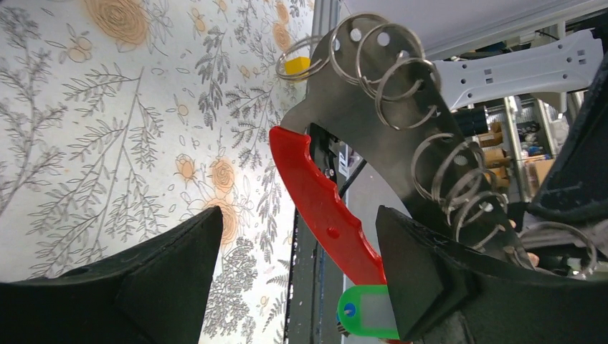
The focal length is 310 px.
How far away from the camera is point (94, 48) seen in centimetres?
19.8

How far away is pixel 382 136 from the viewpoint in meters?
0.122

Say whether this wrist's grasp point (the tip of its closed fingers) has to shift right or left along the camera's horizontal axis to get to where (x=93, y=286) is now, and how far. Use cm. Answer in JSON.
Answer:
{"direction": "left", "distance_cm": 3.7}

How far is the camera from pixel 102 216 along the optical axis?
0.187 metres

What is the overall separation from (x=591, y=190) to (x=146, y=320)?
0.146 meters

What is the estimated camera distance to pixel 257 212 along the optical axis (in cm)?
30.7

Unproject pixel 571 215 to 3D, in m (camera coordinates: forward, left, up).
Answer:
(0.109, -0.095, -0.014)

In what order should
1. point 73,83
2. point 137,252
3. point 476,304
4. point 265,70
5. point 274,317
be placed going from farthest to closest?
1. point 265,70
2. point 274,317
3. point 73,83
4. point 137,252
5. point 476,304

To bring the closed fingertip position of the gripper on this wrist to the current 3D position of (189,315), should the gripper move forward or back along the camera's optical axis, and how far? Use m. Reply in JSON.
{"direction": "back", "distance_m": 0.045}

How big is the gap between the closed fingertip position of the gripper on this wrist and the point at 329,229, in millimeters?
17

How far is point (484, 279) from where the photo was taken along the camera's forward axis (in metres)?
0.062

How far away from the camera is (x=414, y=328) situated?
3.79 inches

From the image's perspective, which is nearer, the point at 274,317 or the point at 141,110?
the point at 141,110

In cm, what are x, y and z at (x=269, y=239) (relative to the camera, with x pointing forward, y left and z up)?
(31.7, 3.7, -6.5)

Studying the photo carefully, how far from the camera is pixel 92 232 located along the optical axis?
18.1cm

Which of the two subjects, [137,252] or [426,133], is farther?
[426,133]

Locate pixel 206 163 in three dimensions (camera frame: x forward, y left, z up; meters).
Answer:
(0.262, 0.084, 0.010)

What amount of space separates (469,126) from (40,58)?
0.806 meters

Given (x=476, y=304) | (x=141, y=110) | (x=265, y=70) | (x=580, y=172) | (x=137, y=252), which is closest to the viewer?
(x=476, y=304)

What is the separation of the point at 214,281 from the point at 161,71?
0.172 meters

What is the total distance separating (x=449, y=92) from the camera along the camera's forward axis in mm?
355

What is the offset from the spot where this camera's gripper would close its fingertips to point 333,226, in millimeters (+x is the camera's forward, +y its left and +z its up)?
(1, -16, -6)

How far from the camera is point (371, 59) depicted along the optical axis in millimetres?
115

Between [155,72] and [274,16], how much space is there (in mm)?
213

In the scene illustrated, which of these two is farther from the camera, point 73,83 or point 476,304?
point 73,83

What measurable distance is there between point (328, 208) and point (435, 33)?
69.7 centimetres
